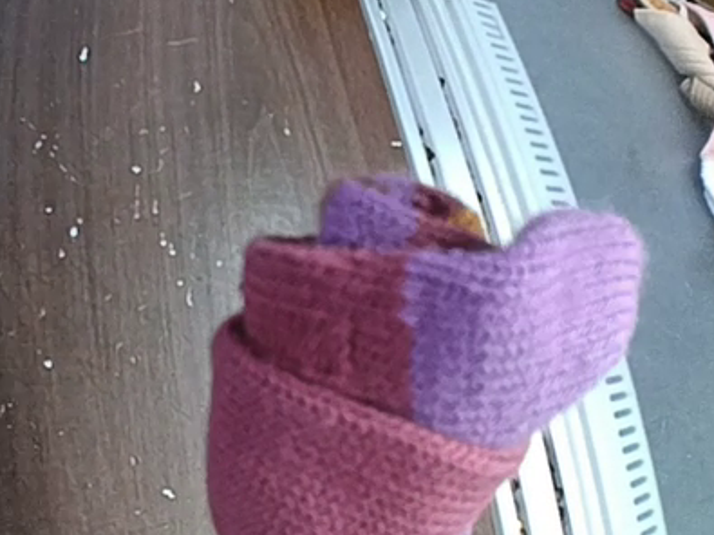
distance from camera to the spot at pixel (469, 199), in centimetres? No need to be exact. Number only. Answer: 36
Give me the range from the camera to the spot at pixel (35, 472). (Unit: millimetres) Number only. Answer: 208
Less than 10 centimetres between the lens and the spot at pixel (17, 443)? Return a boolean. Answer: False
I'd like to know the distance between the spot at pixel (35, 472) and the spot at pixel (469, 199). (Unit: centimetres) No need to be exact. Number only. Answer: 28
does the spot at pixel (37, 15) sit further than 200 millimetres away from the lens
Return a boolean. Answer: True
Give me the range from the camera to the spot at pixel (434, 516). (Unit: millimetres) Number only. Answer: 65
